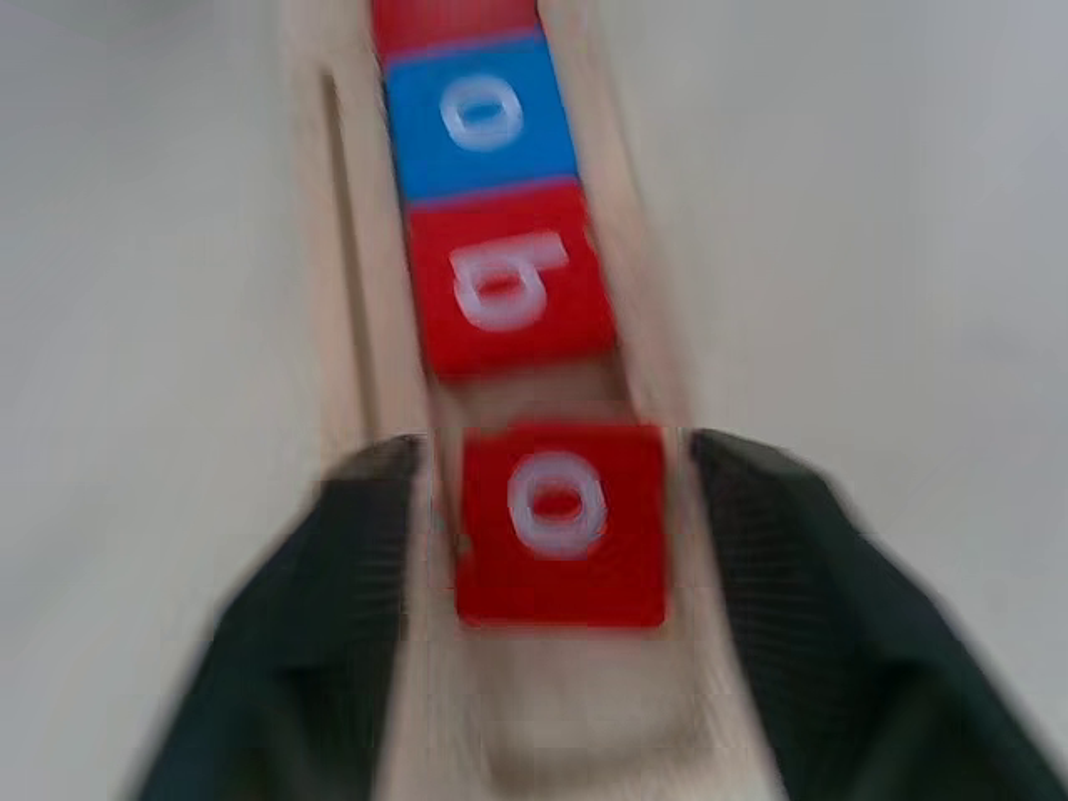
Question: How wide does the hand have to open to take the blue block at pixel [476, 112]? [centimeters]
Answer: 3.1

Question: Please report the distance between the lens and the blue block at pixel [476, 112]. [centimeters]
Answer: 11.8

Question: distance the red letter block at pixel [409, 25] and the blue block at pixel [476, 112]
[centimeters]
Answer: 2.6

